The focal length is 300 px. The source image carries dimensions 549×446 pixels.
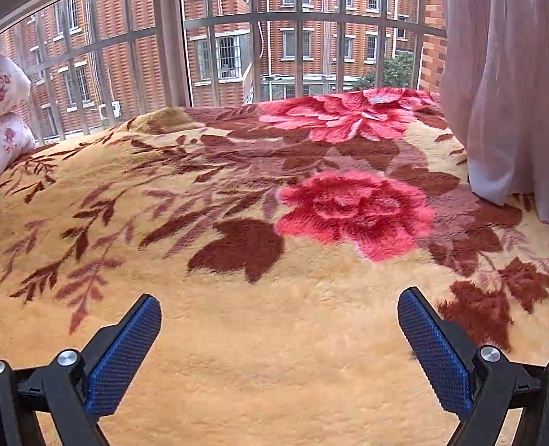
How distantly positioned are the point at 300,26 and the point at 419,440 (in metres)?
0.798

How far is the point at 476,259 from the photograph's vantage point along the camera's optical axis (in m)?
0.286

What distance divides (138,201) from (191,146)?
0.556ft

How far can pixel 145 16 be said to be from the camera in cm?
57.1

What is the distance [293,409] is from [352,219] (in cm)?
23.7

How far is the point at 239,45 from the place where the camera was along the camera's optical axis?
64.8cm

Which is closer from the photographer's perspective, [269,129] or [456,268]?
[456,268]

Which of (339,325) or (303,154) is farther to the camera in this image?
(303,154)

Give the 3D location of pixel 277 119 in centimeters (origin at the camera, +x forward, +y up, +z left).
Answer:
(58.3, 21.4, -0.6)

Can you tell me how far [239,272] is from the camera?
29.9 cm

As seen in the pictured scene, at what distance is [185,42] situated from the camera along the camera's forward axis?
53.9cm

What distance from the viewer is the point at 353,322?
23.3 centimetres

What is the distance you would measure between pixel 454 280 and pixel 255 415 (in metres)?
0.233

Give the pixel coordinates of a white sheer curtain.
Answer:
(540, 48)

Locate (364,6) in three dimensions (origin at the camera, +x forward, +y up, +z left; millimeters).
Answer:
(576, 550, -228)

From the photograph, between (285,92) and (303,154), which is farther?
(285,92)

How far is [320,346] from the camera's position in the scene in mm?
215

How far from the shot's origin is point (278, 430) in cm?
15.6
